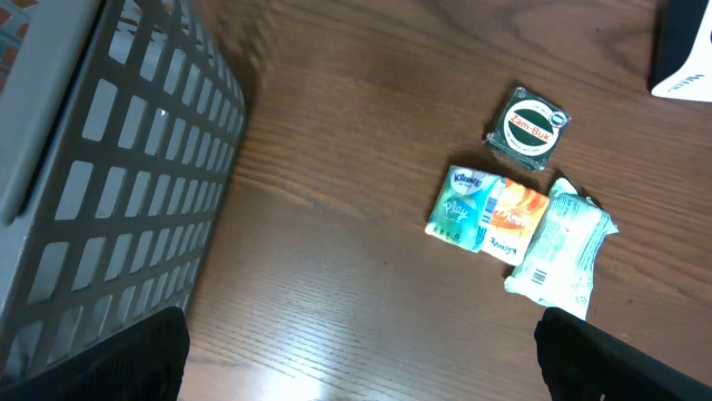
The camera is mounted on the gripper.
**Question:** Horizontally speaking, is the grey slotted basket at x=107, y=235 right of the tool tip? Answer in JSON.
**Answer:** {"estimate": false}

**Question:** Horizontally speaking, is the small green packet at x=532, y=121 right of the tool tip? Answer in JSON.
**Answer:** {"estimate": true}

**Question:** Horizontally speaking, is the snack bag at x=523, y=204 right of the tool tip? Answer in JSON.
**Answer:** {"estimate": true}

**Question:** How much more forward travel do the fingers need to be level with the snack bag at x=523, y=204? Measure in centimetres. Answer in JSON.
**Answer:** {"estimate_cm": 24.3}

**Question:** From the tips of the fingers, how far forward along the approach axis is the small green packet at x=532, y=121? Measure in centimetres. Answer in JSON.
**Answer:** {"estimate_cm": 28.6}

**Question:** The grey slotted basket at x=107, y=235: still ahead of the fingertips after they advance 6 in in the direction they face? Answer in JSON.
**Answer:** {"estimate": false}

